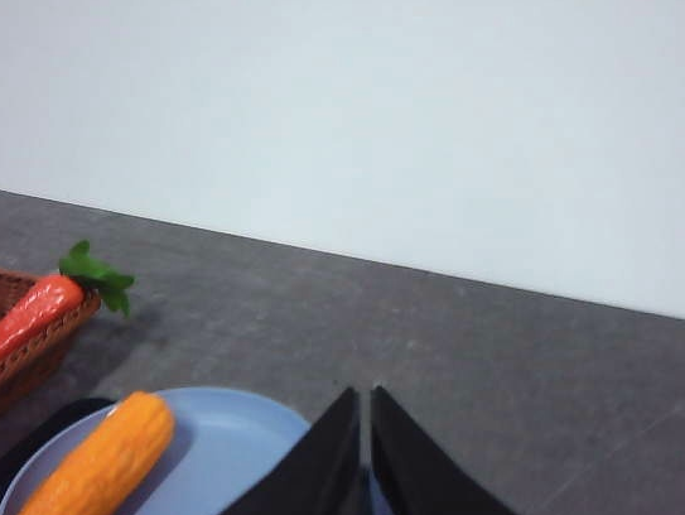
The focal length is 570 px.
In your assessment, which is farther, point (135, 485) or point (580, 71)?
point (580, 71)

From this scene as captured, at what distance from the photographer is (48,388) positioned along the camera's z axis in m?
0.49

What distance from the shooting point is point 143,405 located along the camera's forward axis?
0.40 metres

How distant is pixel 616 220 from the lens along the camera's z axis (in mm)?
677

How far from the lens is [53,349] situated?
18.95 inches

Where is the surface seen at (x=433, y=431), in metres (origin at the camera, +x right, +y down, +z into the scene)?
(0.076, 0.146, 0.474)

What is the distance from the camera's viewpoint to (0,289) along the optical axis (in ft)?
1.77

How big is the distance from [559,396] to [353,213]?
36.1 cm

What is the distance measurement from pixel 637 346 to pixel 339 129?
0.44m

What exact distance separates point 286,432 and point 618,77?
20.19 inches

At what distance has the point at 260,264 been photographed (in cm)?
75.2

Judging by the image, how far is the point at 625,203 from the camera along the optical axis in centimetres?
66.7

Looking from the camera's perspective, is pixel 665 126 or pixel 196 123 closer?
pixel 665 126

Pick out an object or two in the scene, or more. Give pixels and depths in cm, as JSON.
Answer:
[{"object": "plate", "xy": [218, 472], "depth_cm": 40.8}, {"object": "corn", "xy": [90, 475], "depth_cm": 34.3}]

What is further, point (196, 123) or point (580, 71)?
point (196, 123)

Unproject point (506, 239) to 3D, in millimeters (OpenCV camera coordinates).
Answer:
(210, -23, 723)

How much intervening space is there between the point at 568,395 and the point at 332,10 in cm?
50.4

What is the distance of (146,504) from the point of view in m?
0.38
